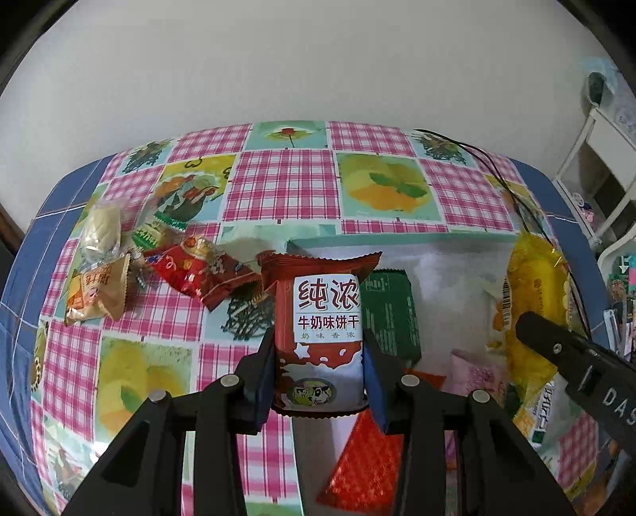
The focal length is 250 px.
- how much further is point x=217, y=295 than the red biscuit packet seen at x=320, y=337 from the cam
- 5.4 cm
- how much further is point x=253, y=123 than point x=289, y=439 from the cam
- 19.5 cm
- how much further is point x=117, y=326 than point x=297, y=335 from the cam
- 7.3 cm
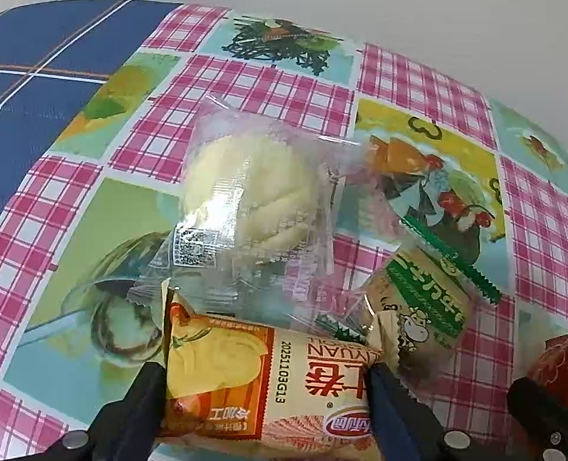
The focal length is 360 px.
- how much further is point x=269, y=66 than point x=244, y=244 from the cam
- 11.2 cm
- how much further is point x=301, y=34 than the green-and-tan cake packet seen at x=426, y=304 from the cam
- 13.0 cm
